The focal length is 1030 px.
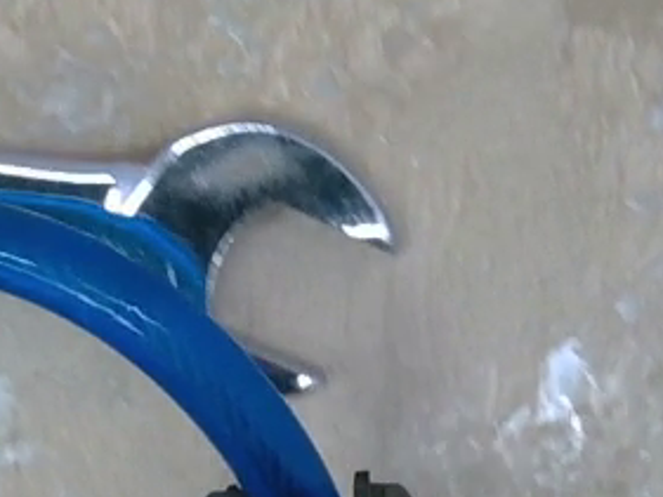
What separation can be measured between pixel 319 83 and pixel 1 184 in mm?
56

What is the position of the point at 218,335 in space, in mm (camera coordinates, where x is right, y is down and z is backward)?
(-16, 12, -142)

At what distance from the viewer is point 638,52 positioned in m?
0.186

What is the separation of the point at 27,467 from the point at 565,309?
0.102 m

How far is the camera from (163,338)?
0.454 ft

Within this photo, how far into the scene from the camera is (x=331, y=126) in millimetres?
180

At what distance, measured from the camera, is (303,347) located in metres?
0.184

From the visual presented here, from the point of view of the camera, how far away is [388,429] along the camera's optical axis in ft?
0.617

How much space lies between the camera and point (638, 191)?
0.189m

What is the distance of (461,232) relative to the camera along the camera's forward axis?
0.186 m

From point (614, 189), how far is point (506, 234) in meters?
0.022

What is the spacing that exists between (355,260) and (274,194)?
20mm

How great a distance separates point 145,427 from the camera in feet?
0.598

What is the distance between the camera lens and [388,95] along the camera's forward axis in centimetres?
18.1

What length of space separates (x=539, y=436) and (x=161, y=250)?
0.079m

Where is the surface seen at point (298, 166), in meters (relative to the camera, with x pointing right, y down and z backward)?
(-0.006, -0.014, -0.175)

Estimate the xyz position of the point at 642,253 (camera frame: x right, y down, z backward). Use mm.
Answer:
(58, 1, -190)

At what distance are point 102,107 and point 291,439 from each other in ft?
0.227
